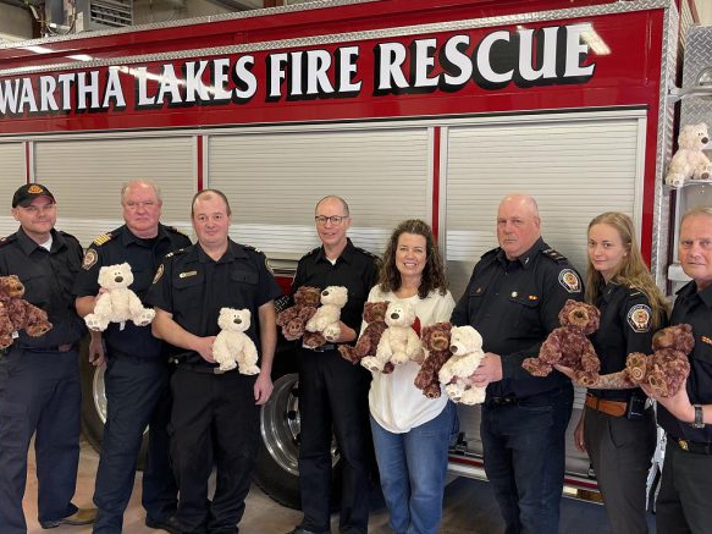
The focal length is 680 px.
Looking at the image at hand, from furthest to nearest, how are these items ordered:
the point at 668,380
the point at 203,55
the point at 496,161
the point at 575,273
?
the point at 203,55 → the point at 496,161 → the point at 575,273 → the point at 668,380

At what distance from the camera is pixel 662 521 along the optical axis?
255 centimetres

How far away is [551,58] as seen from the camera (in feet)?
11.2

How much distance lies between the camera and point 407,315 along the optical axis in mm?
3068

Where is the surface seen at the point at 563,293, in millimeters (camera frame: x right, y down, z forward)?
(901, 117, 2926)

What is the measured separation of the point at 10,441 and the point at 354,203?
2251 millimetres

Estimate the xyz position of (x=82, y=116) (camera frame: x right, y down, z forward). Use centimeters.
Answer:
(-199, -109, 502)

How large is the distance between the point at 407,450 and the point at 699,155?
2085 millimetres

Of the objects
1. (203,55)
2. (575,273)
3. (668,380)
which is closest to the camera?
(668,380)

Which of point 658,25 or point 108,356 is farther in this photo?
point 108,356

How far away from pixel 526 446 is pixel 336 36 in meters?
2.50

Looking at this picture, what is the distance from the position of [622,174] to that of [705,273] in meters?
1.07

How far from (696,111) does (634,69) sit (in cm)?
75

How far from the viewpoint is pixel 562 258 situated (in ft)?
10.0

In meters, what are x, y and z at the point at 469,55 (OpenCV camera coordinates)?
(0.61, -1.13, 3.62)

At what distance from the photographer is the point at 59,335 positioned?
3.67 m

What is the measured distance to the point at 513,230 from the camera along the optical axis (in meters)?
3.05

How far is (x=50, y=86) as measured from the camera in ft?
16.9

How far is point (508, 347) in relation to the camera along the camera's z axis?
3.02m

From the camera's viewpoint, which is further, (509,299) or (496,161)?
(496,161)

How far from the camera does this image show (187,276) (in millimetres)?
3446

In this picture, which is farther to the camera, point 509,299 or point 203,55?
point 203,55

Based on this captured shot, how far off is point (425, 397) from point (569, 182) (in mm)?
1309
